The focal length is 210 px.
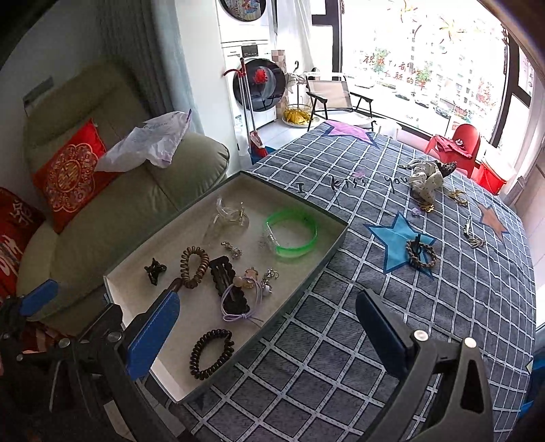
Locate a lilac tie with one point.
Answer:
(238, 299)

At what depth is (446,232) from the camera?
276 mm

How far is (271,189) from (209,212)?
10.6 centimetres

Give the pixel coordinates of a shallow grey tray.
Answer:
(336, 241)

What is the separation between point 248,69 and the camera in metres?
1.258

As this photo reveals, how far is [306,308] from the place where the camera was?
0.748 ft

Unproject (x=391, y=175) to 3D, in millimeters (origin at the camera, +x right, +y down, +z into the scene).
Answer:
(269, -124, 383)

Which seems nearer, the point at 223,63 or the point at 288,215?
the point at 288,215

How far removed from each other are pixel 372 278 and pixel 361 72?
7.187 ft

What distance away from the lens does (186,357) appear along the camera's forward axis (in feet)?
0.637

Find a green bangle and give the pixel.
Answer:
(293,235)

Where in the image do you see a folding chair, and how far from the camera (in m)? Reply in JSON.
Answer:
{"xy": [334, 99], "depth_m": 1.402}

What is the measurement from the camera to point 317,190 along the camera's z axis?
0.362 meters

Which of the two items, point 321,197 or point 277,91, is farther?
point 277,91

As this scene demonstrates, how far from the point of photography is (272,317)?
0.632 feet

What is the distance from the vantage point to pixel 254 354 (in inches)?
7.80

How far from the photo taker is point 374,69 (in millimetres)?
1346

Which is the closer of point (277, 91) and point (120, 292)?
point (120, 292)

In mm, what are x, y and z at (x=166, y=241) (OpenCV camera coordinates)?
(-154, 14, 295)

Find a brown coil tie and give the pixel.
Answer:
(195, 262)

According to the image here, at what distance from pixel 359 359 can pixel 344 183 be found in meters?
0.300

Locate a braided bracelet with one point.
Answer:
(421,253)

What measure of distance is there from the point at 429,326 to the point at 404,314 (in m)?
0.045
